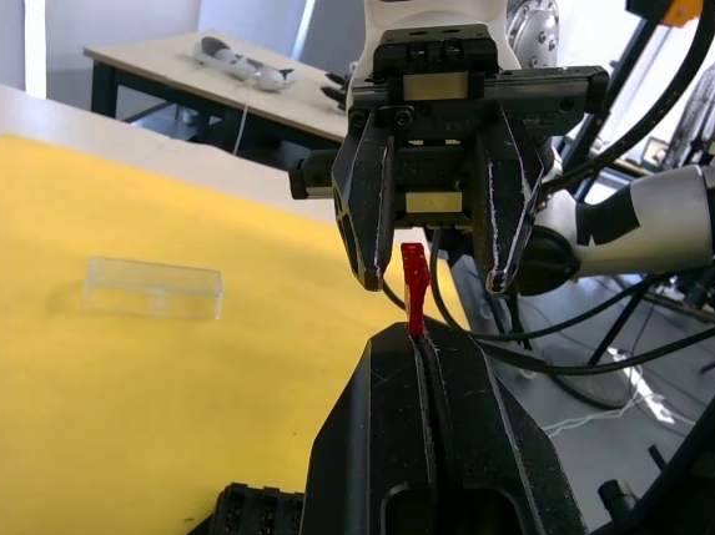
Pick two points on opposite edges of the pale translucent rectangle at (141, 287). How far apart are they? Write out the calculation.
Real size ~ 9.5 cm
Edge pixels: (85, 282), (220, 295)
Apparent size = sqrt((220 - 85)**2 + (295 - 282)**2) = 136 px
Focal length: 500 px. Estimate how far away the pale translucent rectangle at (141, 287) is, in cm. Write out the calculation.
Depth = focal length * real size / apparent size = 500 * 9.5 / 136 = 34.9 cm
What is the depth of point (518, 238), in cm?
11.0
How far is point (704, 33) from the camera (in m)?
0.154
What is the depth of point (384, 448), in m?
0.060
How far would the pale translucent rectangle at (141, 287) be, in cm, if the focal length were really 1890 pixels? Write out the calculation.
Depth = focal length * real size / apparent size = 1890 * 9.5 / 136 = 132.0 cm
